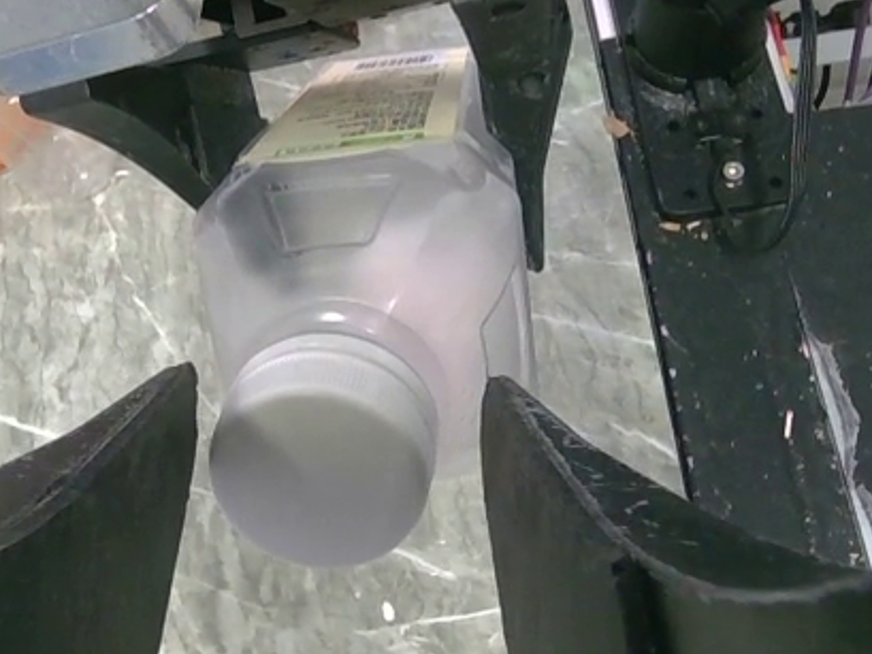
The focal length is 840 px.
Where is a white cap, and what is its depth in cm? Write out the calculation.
Location: (325, 437)
Opposite edges: (296, 562), (353, 337)
Apparent size = √((353 - 296)² + (562 - 337)²) = 232 px
Actual size ≈ 4.2 cm
Depth = focal length × actual size / apparent size = 840 × 4.2 / 232 = 15.2 cm
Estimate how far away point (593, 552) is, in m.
0.076
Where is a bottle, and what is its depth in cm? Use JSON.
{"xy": [363, 256], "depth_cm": 16.9}
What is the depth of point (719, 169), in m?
0.403
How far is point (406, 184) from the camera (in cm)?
17.8
